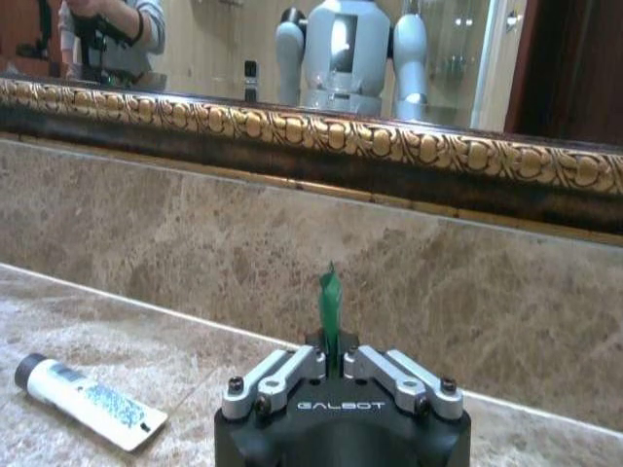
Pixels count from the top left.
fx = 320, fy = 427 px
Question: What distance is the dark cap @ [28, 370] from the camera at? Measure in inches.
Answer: Roughly 9.2 in.

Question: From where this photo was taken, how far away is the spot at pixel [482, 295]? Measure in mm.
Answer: Roughly 285 mm.

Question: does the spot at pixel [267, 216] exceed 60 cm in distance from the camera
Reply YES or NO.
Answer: NO.

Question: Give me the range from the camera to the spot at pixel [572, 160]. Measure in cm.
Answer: Roughly 24.3 cm.

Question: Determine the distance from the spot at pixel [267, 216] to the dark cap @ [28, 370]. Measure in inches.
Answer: Roughly 8.1 in.

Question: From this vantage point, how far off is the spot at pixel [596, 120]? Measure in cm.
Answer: Roughly 98.5 cm.

